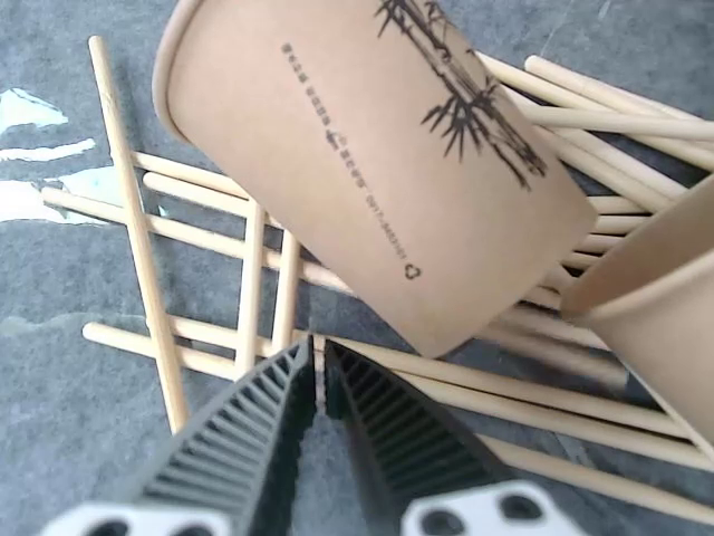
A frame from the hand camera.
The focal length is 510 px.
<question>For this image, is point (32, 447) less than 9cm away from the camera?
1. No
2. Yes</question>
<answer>1.</answer>
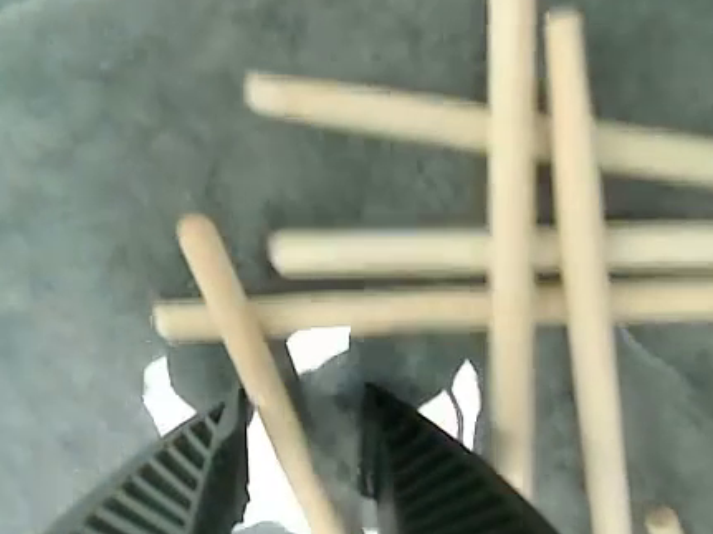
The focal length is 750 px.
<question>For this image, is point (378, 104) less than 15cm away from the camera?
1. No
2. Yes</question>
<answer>2.</answer>
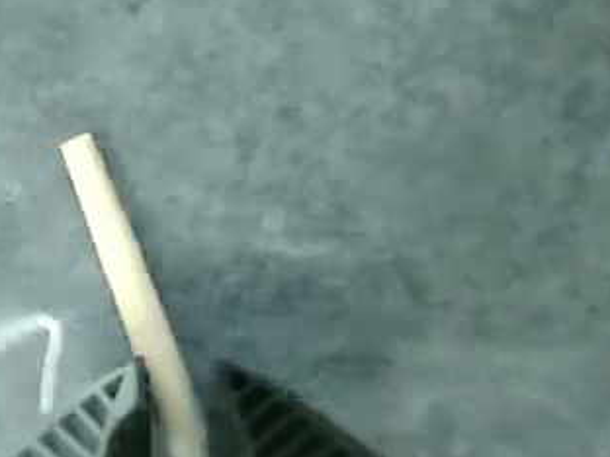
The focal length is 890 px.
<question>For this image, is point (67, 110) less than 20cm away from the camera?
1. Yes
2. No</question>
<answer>1.</answer>
